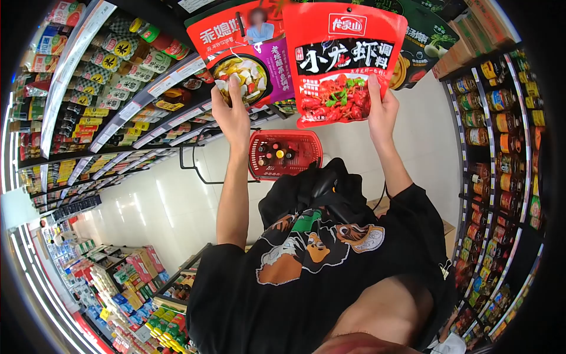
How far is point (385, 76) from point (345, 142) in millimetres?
1056

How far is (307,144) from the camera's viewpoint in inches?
51.98

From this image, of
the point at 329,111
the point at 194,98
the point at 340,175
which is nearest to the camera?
the point at 329,111

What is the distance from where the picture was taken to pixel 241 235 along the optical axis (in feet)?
1.341

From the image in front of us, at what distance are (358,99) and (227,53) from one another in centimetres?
25.5

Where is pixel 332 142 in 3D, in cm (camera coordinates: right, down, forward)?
(42.1, -21.8, 131.8)

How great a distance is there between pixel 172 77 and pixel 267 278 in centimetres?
50.7

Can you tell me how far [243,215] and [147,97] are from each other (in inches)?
17.62

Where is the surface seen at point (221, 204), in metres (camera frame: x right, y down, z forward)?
(-0.122, 0.073, 0.390)

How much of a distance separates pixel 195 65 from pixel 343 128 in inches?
42.87

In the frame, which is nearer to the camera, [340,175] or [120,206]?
[340,175]

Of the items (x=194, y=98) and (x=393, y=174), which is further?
(x=194, y=98)

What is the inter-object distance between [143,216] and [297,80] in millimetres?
4881

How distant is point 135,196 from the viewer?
3530 mm

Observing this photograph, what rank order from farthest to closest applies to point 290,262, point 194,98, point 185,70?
1. point 194,98
2. point 185,70
3. point 290,262

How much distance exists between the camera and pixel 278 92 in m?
0.364

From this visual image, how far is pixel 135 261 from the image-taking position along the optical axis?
1.408m

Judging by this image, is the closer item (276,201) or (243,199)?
(243,199)

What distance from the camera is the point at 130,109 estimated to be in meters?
0.415

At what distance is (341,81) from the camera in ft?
0.881

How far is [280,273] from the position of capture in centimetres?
24.0

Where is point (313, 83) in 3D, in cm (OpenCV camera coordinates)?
(6.1, -14.6, 27.2)

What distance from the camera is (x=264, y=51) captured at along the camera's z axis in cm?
28.3
